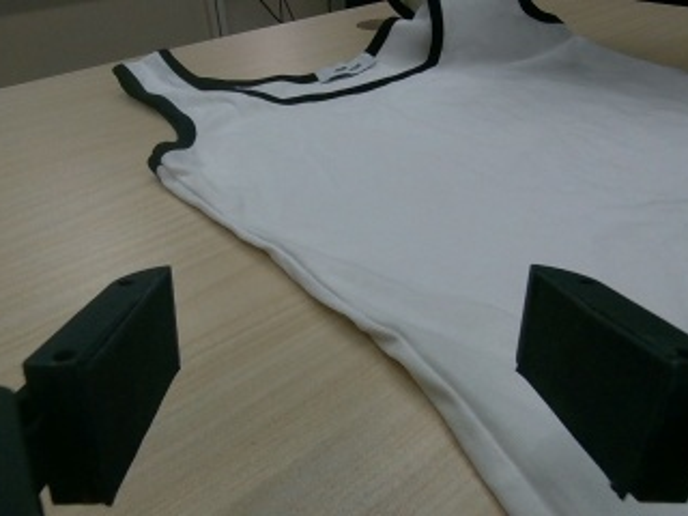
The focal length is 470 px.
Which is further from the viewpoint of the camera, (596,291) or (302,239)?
(302,239)

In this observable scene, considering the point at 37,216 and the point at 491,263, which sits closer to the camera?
the point at 491,263

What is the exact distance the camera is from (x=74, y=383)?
0.203 feet

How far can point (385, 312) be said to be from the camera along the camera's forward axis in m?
0.167

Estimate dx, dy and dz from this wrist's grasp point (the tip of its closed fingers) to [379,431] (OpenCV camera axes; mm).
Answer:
(8, 42, 22)

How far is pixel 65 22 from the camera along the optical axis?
124.7 centimetres

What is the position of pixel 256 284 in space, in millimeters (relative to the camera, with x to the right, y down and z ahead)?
(-35, 11, 183)

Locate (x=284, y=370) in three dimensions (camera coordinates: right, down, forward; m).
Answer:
(-0.020, 0.037, 0.152)

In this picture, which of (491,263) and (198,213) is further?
(198,213)

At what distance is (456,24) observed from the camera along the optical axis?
0.369 m

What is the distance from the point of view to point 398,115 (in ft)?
0.985

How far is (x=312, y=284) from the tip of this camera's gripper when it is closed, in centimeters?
6.6

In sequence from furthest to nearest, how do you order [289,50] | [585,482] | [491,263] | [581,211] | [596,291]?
[289,50]
[581,211]
[491,263]
[585,482]
[596,291]

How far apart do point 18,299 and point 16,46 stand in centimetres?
139.9

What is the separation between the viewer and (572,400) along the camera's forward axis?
0.289ft

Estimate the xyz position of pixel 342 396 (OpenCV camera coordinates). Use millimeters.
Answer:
(-1, 43, 144)

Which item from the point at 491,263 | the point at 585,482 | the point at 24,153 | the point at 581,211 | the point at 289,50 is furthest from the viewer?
the point at 289,50

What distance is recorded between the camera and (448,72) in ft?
1.185

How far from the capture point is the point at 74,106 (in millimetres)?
337

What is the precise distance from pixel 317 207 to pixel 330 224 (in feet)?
0.052

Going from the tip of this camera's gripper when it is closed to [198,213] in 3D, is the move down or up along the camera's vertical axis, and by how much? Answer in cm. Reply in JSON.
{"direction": "up", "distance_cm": 2.9}

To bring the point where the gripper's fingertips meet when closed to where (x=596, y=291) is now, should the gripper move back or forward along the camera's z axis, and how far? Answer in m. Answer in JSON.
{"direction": "back", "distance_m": 0.025}

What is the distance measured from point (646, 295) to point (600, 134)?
135 mm

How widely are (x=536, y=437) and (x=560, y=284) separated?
6.2 cm

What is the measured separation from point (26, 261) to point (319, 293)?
0.133 meters

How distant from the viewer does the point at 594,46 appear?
385 mm

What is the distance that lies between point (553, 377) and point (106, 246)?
0.186 m
